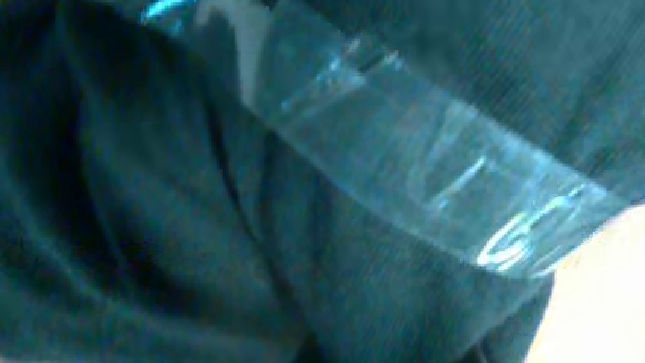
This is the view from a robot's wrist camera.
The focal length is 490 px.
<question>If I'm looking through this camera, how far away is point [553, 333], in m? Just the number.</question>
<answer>0.12</answer>
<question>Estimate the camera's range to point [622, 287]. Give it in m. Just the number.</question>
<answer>0.11</answer>
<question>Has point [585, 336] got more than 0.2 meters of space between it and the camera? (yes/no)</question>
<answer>No.</answer>
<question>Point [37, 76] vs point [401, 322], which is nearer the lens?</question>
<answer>point [401, 322]</answer>
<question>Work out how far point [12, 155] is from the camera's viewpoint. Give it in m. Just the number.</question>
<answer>0.12</answer>
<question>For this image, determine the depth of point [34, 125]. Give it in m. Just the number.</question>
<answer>0.11</answer>
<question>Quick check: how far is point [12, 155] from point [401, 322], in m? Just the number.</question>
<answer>0.10</answer>
